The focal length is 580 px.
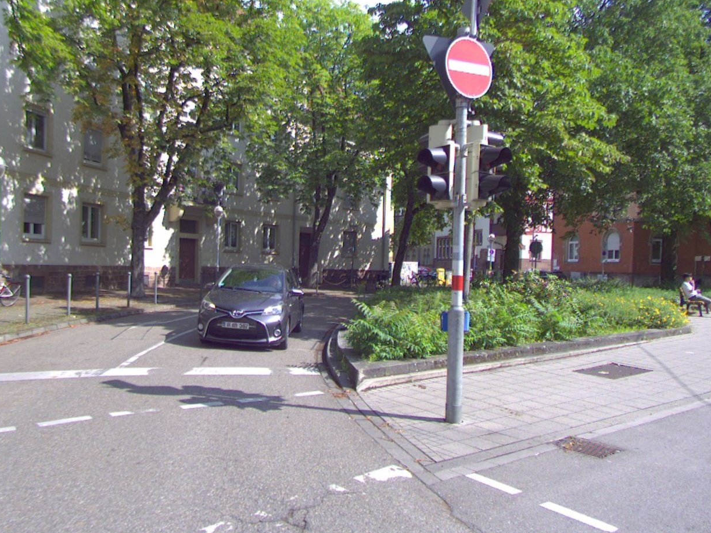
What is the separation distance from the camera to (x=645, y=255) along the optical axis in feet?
153

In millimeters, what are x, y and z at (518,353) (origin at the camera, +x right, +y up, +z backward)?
(2601, -1371, -9795)

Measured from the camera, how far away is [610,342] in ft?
38.3

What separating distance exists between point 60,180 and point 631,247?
1641 inches

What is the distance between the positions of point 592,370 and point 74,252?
1864cm

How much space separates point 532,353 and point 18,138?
683 inches

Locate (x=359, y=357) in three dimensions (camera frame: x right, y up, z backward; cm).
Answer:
(4, -123, -812)

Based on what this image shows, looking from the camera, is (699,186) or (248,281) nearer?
(248,281)

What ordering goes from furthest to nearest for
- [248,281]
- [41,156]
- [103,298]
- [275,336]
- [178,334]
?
[41,156]
[103,298]
[248,281]
[178,334]
[275,336]

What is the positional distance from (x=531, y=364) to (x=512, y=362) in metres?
0.28

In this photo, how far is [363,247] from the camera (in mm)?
38528

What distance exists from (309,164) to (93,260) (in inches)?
440

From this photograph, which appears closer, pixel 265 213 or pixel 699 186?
pixel 699 186

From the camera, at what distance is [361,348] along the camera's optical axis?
29.0 ft

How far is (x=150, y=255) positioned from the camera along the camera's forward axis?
2527cm

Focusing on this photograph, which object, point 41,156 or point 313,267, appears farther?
point 313,267

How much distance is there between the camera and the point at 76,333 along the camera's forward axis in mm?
10884

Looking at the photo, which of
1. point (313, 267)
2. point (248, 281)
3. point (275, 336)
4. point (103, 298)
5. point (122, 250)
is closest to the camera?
point (275, 336)

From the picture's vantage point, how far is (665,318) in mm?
13816

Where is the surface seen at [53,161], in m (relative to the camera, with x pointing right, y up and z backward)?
(-11.03, 3.70, -19.90)

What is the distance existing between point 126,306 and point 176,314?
1993mm

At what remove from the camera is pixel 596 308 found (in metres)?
12.4

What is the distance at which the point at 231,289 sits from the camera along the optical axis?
34.2 feet
